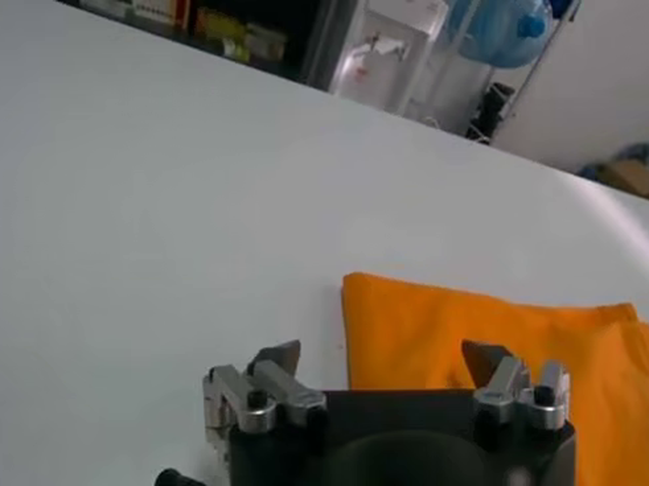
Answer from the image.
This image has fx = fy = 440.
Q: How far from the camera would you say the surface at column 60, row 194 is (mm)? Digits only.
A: 283
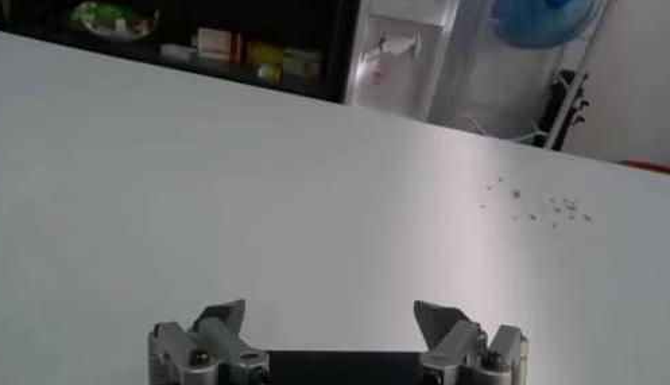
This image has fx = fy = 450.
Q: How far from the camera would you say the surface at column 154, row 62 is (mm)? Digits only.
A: 1695
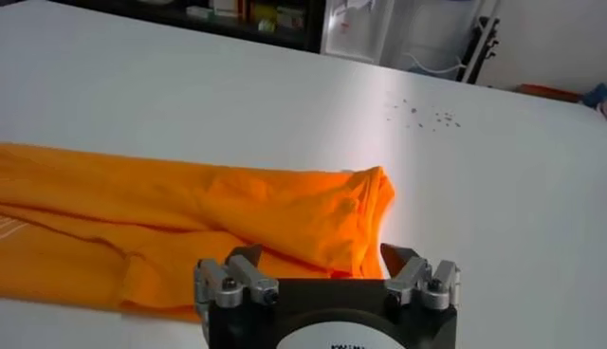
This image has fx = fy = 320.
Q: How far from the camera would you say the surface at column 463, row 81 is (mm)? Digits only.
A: 1508
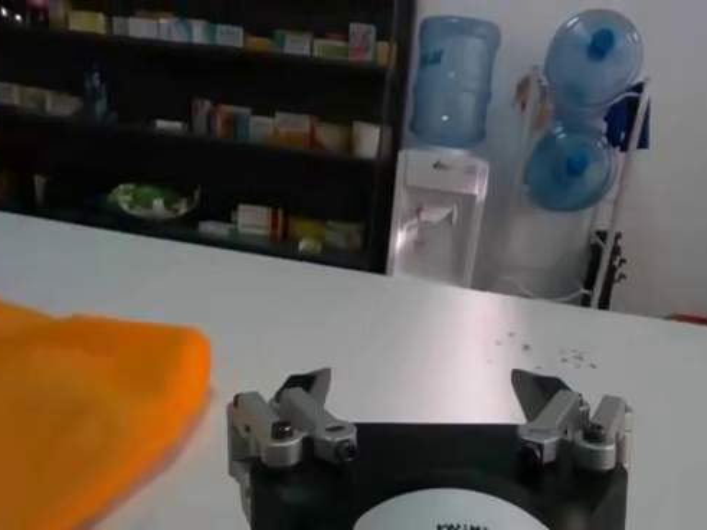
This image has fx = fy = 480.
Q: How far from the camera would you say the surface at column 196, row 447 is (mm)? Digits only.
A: 331
